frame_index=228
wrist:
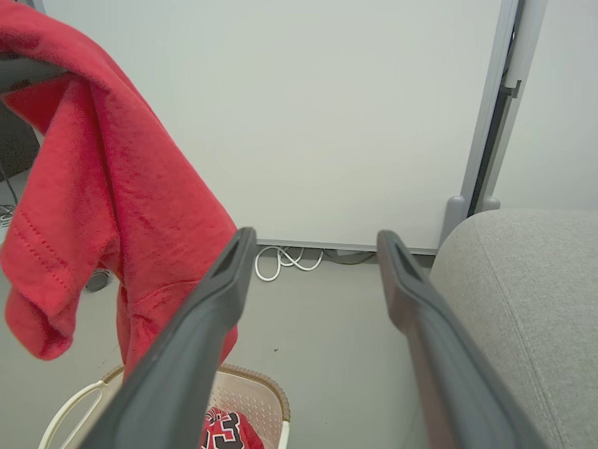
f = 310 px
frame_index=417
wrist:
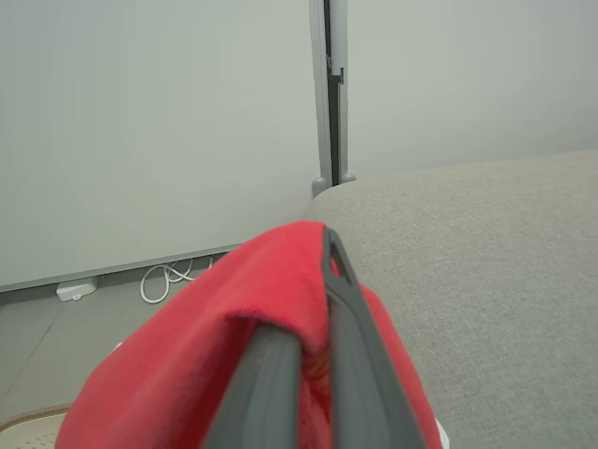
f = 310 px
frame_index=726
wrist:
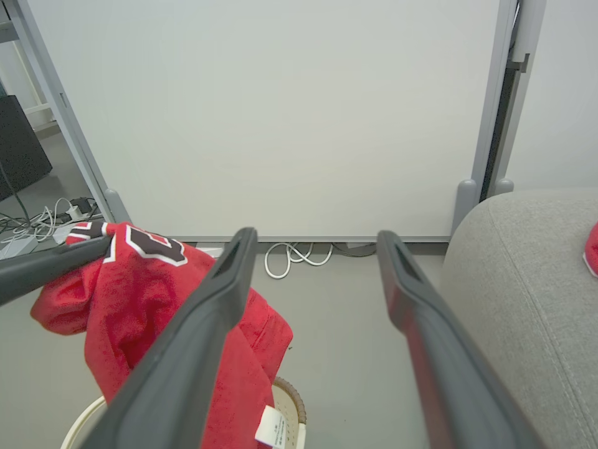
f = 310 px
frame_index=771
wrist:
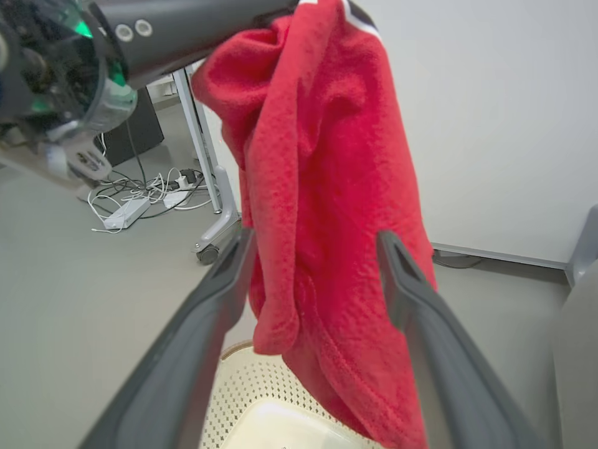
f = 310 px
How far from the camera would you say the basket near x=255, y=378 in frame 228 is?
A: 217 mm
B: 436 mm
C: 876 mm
B: 436 mm
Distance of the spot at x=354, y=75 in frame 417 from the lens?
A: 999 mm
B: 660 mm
B: 660 mm
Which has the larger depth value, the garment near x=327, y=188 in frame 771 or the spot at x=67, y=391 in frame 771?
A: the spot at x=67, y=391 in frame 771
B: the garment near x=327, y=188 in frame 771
A: the spot at x=67, y=391 in frame 771
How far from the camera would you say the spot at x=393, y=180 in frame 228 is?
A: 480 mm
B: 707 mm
B: 707 mm
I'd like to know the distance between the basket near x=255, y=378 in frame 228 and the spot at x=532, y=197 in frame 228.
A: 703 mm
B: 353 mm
A: 703 mm
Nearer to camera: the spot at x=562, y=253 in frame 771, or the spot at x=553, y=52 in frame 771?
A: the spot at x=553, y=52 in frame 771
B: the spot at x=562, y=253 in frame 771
A: the spot at x=553, y=52 in frame 771
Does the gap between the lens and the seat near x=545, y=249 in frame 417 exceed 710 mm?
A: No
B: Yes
A: No
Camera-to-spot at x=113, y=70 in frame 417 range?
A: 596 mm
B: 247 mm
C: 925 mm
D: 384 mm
A: 596 mm
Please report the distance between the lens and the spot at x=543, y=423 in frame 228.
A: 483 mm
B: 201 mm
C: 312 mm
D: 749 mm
B: 201 mm
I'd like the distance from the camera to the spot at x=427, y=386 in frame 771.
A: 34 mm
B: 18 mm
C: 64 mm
C: 64 mm
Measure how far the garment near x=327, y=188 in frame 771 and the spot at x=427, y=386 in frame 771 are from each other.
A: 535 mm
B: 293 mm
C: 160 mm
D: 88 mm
D: 88 mm
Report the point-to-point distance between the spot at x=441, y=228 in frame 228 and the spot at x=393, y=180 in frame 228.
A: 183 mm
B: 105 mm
A: 183 mm
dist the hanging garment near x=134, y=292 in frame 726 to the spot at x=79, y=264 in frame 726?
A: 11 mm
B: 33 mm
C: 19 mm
B: 33 mm
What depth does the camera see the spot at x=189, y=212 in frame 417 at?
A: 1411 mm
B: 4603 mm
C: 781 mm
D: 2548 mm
C: 781 mm
